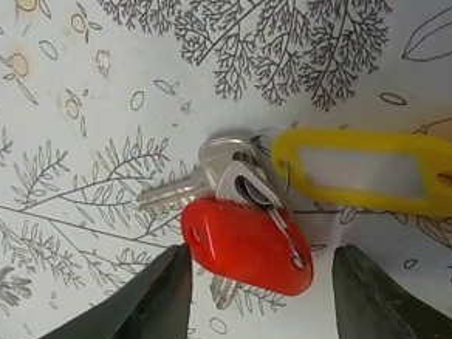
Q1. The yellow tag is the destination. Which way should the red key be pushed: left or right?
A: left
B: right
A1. B: right

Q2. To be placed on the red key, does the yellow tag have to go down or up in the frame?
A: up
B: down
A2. B: down

